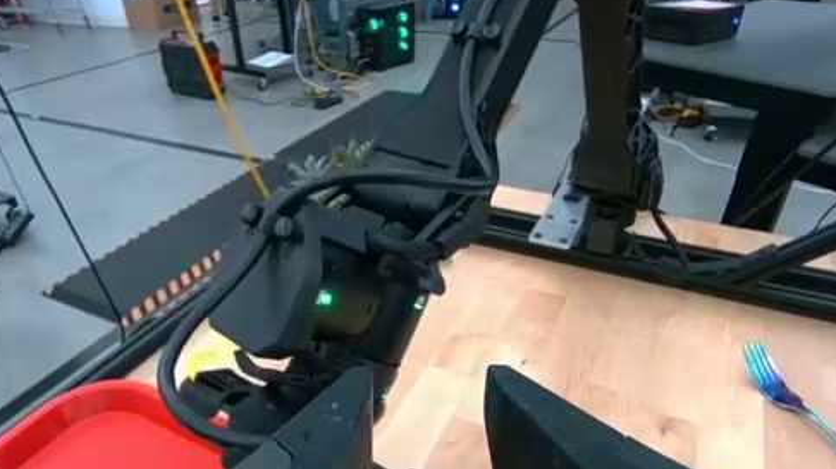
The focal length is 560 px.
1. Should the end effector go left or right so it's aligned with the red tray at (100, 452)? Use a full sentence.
The red tray is positioned to the gripper's left.
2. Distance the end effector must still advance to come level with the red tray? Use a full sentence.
Only counting the approach direction, the red tray is forward of the fingertip plane by 296 mm.
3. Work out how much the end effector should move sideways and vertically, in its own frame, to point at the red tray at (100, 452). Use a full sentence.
The alignment correction needed for the red tray at (100, 452) in the gripper's frame is 243 mm to the left and 221 mm down.
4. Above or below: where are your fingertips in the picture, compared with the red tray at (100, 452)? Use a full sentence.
The fingertips appear above the red tray at (100, 452) in the picture.
